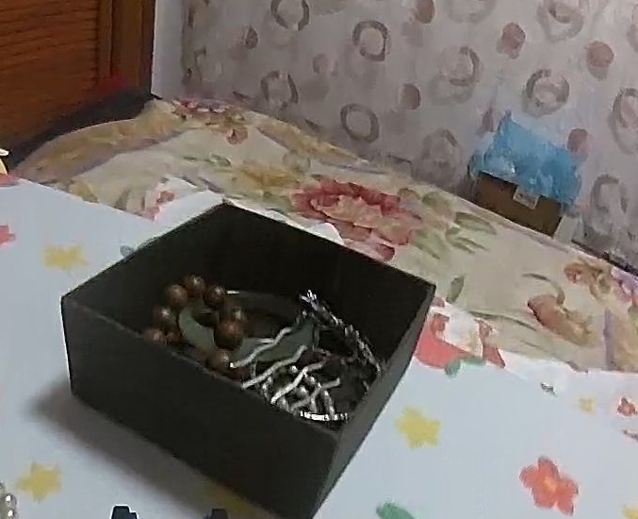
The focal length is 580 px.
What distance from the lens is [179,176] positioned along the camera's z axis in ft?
3.691

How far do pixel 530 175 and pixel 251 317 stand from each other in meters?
1.756

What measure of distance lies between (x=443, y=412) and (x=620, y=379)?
0.672m

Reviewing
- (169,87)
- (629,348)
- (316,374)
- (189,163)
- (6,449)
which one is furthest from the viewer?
(169,87)

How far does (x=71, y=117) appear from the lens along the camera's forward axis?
3.905 ft

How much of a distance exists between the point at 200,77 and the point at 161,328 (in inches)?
87.65

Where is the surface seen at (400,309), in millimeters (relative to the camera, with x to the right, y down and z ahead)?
(42, 24, 296)

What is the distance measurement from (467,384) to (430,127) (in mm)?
1871

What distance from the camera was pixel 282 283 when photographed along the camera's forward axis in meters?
0.322

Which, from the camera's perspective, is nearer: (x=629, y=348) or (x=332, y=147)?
(x=629, y=348)

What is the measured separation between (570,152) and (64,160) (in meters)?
1.644

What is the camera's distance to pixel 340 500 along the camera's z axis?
0.760 feet

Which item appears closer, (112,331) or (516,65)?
(112,331)

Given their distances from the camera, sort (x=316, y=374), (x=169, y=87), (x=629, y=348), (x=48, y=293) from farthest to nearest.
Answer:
(x=169, y=87) > (x=629, y=348) > (x=48, y=293) > (x=316, y=374)

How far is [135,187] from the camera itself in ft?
3.394

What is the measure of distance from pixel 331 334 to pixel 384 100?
1.912 m

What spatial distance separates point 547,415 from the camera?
1.021 ft

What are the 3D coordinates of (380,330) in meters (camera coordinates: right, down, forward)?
(0.032, 0.036, 0.302)

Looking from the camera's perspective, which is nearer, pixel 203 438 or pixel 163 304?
pixel 203 438

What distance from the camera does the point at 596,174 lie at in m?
1.882

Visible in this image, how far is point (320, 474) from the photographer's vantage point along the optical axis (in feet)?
0.642

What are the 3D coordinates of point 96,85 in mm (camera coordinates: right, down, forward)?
(-509, -443, 1303)

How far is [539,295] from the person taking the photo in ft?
3.564
